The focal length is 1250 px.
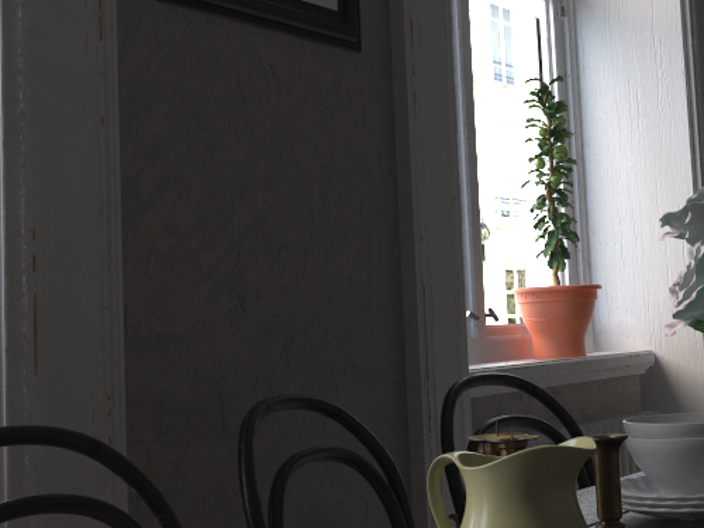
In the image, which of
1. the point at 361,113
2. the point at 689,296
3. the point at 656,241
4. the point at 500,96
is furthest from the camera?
the point at 500,96

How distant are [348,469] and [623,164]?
6.26 feet

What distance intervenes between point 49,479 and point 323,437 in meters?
0.61

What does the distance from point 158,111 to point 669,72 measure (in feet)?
7.30

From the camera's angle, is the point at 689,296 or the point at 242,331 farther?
the point at 242,331

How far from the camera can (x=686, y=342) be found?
3.71 m

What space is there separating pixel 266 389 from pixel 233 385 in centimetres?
8

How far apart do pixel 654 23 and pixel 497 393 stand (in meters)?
1.40

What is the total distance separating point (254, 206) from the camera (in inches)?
83.9

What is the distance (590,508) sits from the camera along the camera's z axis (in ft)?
6.01

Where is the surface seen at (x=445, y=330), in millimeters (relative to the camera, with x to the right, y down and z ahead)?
(189, 133, 2518)

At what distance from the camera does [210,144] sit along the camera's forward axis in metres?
2.06

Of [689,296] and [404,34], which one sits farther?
[404,34]

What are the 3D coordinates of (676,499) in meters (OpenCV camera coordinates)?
(0.42, 0.31, 1.62)

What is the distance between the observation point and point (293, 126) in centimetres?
223

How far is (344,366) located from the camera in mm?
2295

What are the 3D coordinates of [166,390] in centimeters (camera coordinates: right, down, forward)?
(-28, 19, 195)

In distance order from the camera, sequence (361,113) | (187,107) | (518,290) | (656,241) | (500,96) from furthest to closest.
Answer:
(500,96)
(656,241)
(518,290)
(361,113)
(187,107)

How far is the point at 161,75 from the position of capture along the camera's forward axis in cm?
198

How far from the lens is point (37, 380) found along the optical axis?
5.64ft

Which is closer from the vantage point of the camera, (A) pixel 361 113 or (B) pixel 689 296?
(B) pixel 689 296

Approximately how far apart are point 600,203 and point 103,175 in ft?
7.74

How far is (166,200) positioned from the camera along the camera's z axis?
6.47 ft
